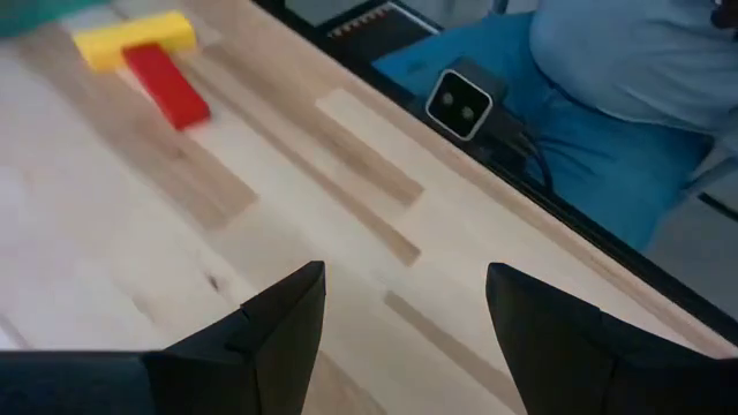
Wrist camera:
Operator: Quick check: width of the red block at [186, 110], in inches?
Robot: Around 1.0 in, I'd say.
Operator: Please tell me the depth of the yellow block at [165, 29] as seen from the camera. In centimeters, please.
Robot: Depth: 27.9 cm.
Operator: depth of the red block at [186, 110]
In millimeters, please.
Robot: Close to 245 mm.
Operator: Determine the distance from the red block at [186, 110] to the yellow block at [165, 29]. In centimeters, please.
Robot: About 8.5 cm.
